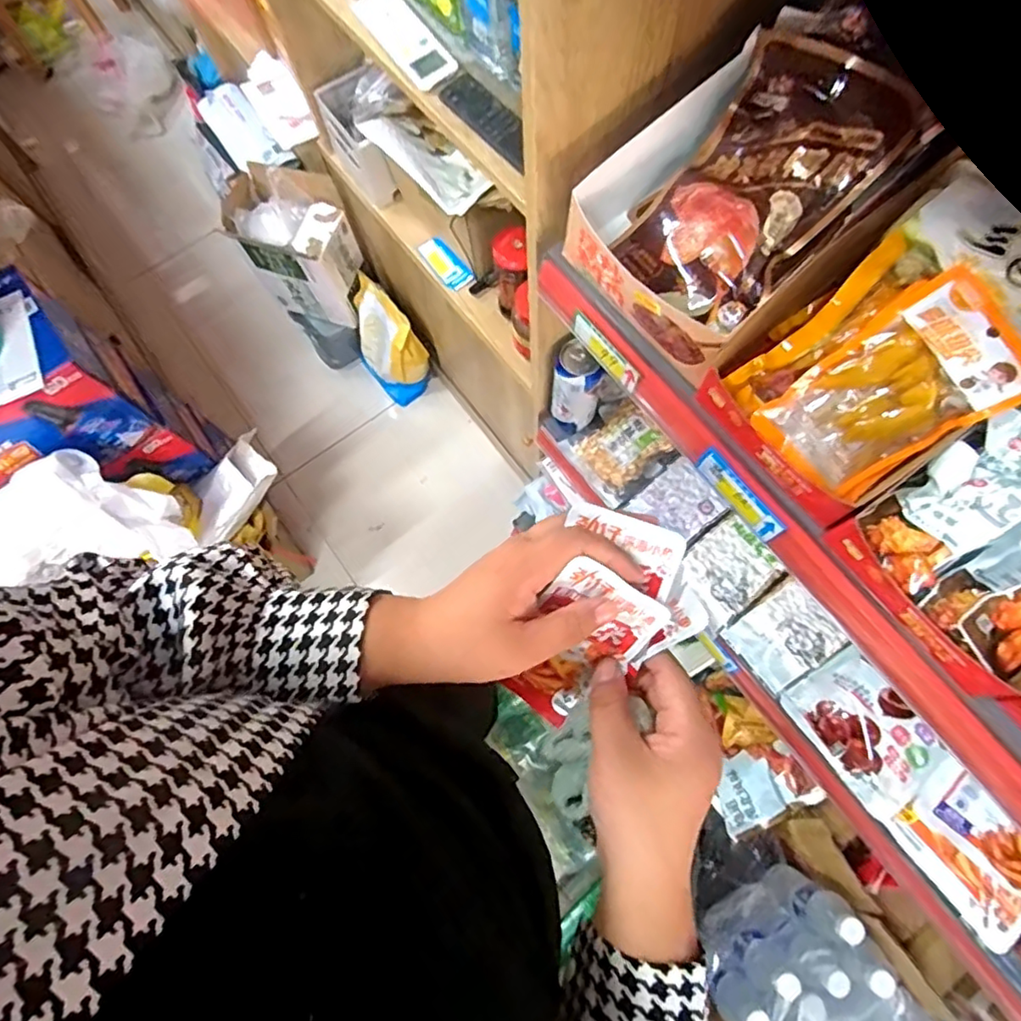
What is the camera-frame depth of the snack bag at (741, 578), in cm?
81.7
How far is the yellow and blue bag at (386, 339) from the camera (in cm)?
146.2
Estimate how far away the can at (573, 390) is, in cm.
85.0
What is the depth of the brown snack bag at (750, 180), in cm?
50.9
